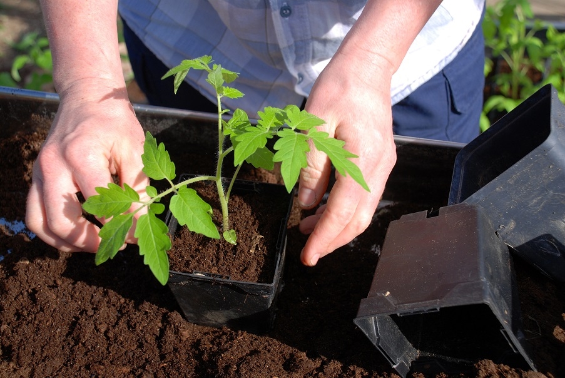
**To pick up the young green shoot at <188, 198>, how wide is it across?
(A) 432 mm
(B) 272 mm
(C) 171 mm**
C

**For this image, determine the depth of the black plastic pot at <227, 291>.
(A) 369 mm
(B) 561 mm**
B

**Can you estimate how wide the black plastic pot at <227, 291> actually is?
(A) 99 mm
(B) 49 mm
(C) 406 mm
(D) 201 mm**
A

